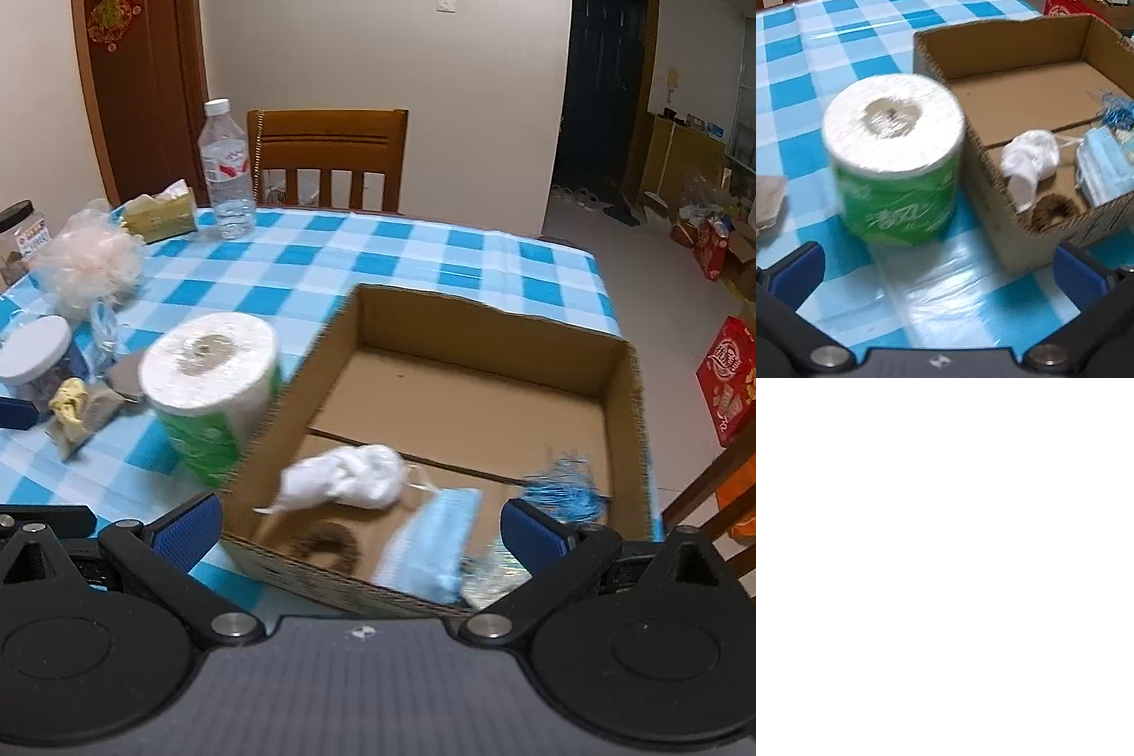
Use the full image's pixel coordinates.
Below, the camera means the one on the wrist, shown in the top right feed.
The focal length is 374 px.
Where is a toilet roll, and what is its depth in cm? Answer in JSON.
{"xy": [894, 157], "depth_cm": 22.9}
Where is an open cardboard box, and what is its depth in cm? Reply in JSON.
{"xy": [1104, 42], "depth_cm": 43.5}
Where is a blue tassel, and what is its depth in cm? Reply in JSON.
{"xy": [1124, 115], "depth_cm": 37.8}
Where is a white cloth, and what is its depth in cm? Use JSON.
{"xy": [1031, 160], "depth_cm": 31.3}
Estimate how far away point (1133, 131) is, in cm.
36.3
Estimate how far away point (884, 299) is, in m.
0.264
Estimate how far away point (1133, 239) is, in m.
0.306
